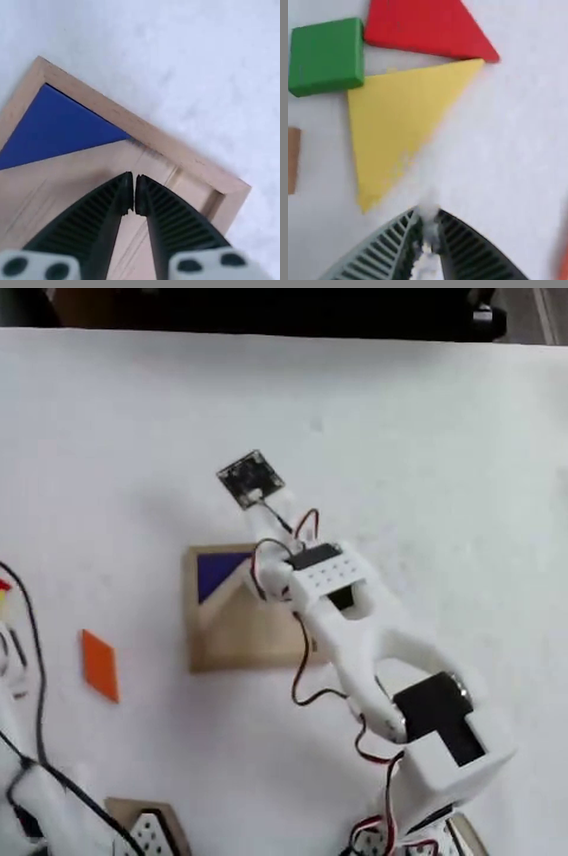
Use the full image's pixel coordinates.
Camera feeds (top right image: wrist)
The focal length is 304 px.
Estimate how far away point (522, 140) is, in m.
0.150
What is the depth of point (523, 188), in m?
0.150
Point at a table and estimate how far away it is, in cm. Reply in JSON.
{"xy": [548, 100], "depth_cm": 14.8}
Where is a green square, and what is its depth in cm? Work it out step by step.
Position in the image: (326, 54)
Edge pixels: (289, 62), (362, 51)
Span in pixels = √((362 - 289)² + (62 - 51)²) = 74 px
Real span ≈ 3.5 cm
Depth = focal length × real span / span in pixels = 304 × 3.5 / 74 = 14.4 cm
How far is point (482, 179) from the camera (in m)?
0.152
